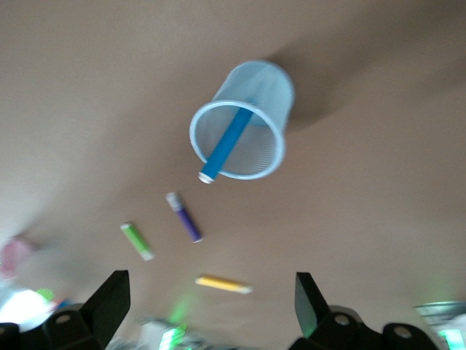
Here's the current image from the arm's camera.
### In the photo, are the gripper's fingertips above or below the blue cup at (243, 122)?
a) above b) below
b

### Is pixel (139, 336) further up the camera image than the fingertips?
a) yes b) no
b

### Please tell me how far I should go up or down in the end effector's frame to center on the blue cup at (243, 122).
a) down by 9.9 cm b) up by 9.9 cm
b

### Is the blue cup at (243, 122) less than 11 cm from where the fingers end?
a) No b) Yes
a

